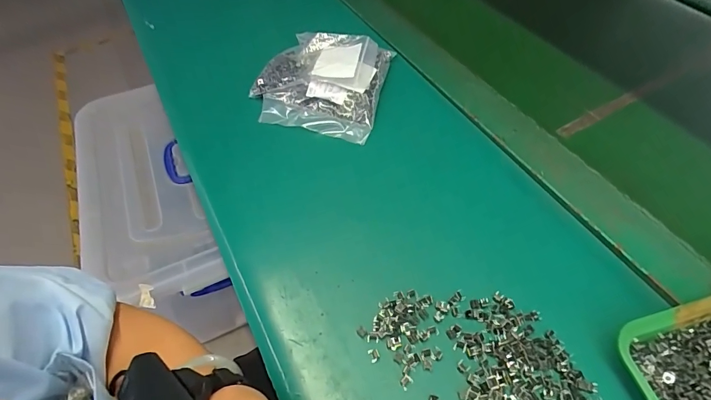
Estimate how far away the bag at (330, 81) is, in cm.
46.6
